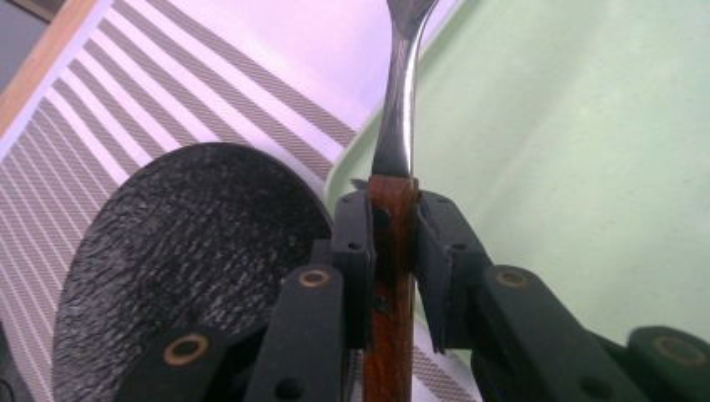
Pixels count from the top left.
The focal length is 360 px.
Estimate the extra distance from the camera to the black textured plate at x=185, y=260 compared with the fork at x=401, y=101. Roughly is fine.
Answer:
5 in
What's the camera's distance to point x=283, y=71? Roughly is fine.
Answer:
9 in
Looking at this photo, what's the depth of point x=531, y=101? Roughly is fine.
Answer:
7 in
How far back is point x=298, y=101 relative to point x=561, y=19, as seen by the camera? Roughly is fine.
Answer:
2 in
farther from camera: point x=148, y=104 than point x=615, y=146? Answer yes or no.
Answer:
yes
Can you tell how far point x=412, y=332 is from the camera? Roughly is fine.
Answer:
4 in
